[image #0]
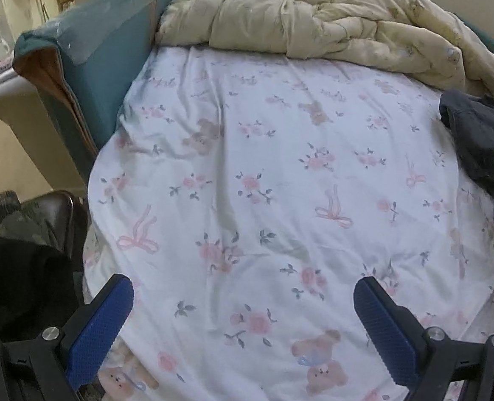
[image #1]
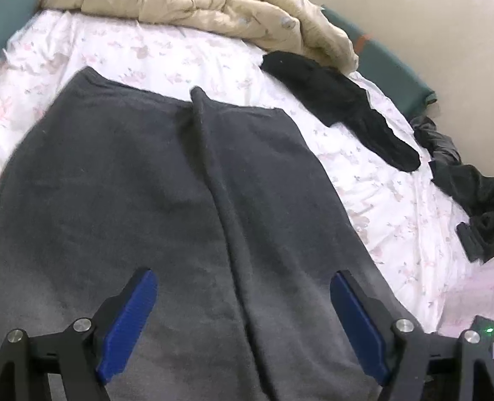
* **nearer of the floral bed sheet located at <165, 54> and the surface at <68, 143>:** The surface at <68, 143>.
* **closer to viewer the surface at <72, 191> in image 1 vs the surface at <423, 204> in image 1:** The surface at <72, 191> in image 1.
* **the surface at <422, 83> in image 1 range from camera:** 34 inches.
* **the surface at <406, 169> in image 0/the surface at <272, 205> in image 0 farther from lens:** The surface at <406, 169> in image 0.
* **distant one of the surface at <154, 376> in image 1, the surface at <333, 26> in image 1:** The surface at <333, 26> in image 1.
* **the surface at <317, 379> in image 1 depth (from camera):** 8 inches.
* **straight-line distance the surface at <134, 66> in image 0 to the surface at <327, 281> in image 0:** 20 inches.
